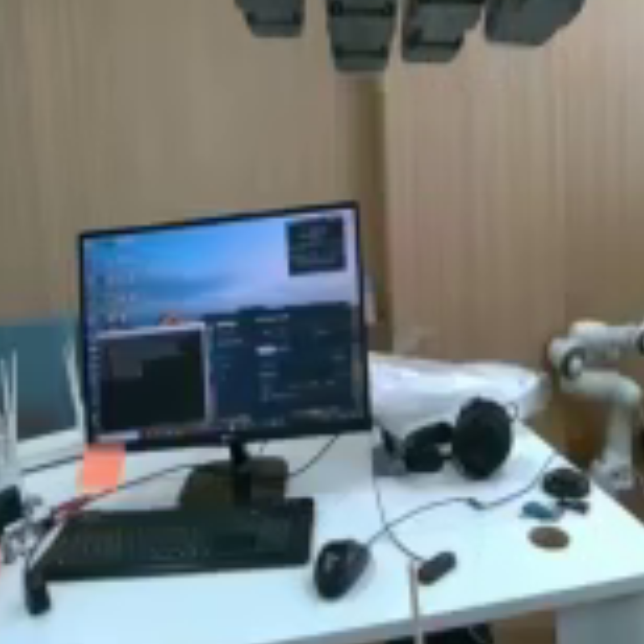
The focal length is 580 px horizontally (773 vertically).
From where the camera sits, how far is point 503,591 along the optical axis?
77.7 centimetres

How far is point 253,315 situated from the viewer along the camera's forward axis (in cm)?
107.1

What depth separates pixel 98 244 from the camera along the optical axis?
108.7 centimetres

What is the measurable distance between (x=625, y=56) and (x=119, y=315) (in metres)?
2.612

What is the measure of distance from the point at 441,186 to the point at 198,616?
2.092 m

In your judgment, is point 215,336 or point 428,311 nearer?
point 215,336

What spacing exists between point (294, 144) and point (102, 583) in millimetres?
1997

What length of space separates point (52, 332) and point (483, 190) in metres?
1.957

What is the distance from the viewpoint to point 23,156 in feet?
8.305

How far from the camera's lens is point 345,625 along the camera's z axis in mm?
749

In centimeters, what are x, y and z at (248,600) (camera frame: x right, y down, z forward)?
(-10.2, 29.1, 80.9)

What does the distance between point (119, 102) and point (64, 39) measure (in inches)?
12.09

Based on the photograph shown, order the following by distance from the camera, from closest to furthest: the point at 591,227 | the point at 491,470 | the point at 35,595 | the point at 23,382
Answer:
the point at 35,595 < the point at 491,470 < the point at 23,382 < the point at 591,227

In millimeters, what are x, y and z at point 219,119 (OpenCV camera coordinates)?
(-468, -700, 2591)

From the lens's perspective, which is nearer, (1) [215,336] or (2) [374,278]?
(1) [215,336]

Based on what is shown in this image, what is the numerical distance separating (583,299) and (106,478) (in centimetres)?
242.6

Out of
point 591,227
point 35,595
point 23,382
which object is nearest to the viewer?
point 35,595

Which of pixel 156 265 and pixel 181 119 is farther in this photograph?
pixel 181 119

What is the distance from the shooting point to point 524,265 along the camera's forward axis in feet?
8.827

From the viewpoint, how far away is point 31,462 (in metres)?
1.306

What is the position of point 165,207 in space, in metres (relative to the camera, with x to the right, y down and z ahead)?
(-0.719, -0.399, 2.616)

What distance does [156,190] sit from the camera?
2604 millimetres

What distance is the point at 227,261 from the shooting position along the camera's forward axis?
3.524 ft
